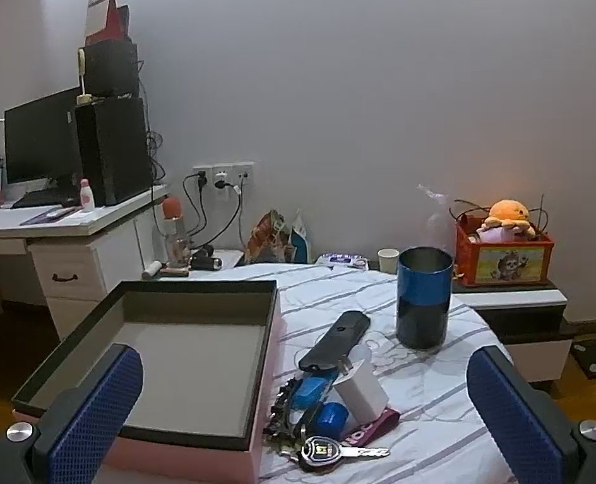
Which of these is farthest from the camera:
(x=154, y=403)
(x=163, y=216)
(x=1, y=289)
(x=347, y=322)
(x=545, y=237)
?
(x=1, y=289)

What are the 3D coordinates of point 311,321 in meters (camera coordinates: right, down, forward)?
(0.018, 0.107, 0.519)

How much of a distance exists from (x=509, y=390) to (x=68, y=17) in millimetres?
1948

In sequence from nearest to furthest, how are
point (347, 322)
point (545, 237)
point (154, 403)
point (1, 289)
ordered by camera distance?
point (154, 403)
point (347, 322)
point (545, 237)
point (1, 289)

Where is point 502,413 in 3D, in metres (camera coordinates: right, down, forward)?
(0.053, 0.044, 0.084)

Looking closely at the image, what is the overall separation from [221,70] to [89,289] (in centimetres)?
89.3

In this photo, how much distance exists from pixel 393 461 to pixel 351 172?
1187 mm

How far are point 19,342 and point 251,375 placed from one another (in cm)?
191.5

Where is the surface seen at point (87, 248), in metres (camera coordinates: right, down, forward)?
(-0.627, 0.020, 1.040)

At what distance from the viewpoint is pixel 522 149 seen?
4.089 feet

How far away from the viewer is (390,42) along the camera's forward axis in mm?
1204

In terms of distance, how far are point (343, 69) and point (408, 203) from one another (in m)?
0.537

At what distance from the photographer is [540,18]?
42.13 inches

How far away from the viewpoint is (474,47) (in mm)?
1158

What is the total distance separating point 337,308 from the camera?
0.546 meters

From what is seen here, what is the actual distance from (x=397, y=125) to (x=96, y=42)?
1.098 m

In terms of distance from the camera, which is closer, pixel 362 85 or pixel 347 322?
pixel 347 322

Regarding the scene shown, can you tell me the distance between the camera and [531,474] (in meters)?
0.066

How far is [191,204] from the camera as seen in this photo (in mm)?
1512

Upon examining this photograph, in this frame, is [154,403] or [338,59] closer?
[154,403]

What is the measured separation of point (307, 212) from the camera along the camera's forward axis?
57.18 inches

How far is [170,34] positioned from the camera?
4.242ft

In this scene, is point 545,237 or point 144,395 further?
point 545,237
